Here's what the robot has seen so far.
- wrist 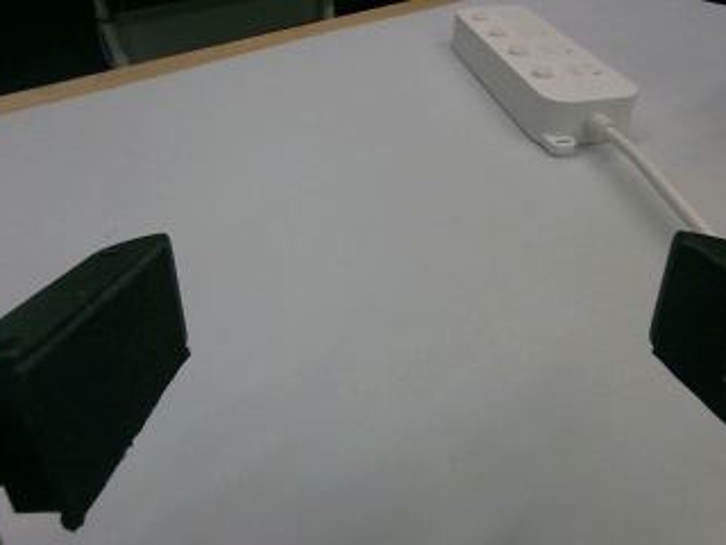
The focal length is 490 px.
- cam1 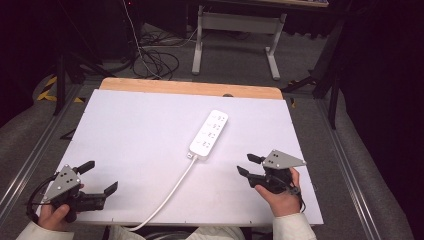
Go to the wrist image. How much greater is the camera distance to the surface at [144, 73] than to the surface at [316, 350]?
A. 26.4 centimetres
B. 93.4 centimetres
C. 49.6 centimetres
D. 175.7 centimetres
A
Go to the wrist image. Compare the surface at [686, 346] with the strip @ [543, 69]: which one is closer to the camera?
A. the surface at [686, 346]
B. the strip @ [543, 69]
A
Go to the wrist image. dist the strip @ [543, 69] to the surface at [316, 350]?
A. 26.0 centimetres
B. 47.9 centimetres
A
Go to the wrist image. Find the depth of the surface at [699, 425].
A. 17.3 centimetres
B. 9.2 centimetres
A
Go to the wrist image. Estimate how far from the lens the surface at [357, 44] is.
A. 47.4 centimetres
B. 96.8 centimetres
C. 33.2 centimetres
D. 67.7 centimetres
A
